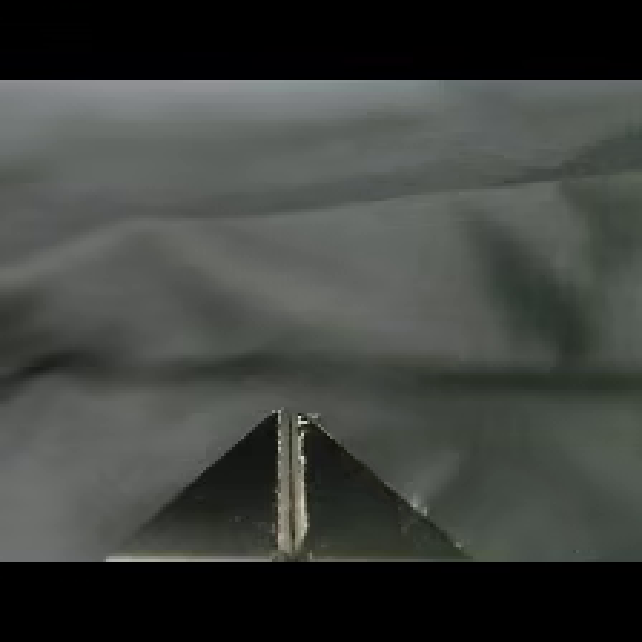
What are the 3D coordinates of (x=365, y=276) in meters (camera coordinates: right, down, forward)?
(0.024, -0.020, 0.246)

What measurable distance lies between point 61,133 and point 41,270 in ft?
0.125

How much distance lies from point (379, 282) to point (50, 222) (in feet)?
0.375

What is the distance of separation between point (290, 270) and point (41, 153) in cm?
8.6

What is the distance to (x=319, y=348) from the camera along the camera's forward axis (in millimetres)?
239

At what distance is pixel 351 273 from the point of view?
244mm

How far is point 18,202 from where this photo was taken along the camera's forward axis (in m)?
0.186

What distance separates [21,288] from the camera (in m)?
0.188

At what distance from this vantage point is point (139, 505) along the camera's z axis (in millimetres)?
215

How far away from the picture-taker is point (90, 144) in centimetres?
19.4

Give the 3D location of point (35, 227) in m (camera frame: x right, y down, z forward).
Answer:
(-0.072, -0.029, 0.189)

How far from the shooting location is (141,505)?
0.216 m

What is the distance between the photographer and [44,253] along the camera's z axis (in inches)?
7.52

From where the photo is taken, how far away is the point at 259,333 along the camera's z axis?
22.8cm

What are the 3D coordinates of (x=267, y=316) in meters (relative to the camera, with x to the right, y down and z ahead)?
(-0.010, -0.005, 0.229)

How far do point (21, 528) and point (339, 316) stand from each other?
12.1cm

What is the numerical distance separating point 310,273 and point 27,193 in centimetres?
9.4

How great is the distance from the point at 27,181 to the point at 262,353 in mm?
89
